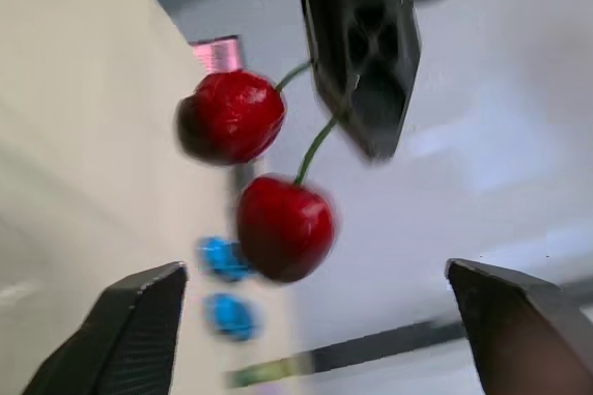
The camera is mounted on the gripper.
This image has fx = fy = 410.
the cherries grip opening:
2.7 cm
